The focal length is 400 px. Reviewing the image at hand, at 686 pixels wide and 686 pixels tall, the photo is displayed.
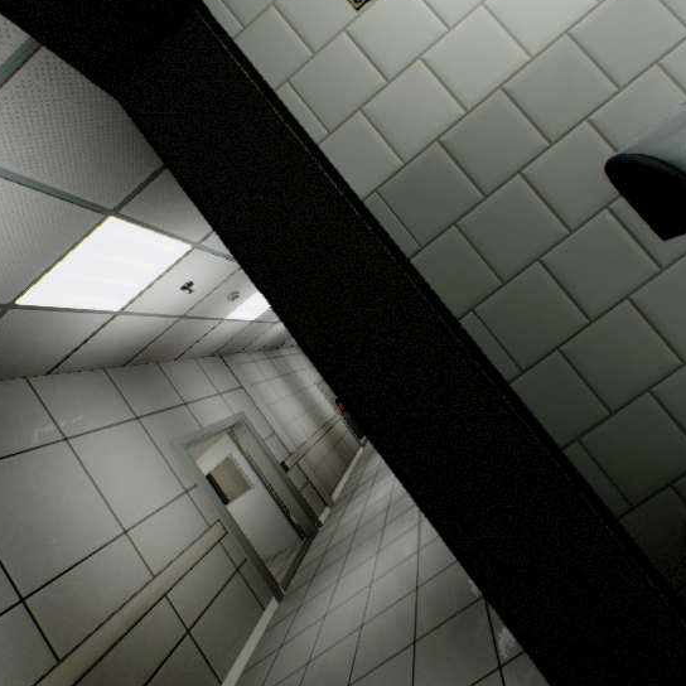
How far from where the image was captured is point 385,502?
521 cm

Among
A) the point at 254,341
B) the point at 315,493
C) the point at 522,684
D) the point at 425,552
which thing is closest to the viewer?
the point at 522,684

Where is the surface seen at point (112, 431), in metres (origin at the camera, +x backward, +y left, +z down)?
(-4.36, 2.36, 0.90)

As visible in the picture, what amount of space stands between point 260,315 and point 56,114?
4.93 meters

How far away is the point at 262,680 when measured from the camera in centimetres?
336

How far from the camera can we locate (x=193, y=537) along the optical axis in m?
4.33

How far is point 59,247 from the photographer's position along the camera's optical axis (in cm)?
275

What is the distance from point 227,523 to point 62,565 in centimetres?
183

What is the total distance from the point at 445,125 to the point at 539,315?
2.22 ft

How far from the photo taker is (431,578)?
288 cm

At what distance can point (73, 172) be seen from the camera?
7.60 feet

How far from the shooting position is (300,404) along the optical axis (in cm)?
905

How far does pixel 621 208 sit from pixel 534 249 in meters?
0.27

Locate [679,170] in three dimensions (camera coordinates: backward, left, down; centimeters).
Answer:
(-95, -85, -43)

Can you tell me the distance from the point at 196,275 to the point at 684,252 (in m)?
4.03

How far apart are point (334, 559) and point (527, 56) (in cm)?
485

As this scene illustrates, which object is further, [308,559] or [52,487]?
[308,559]

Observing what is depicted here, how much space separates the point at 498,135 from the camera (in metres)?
1.22

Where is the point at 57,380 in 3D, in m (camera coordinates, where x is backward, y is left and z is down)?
(-4.21, 2.83, 0.36)

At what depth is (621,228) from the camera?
1152mm

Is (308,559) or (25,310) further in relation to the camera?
(308,559)

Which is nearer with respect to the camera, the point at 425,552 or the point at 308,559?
the point at 425,552

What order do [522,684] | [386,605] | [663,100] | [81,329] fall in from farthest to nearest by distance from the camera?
[81,329], [386,605], [522,684], [663,100]
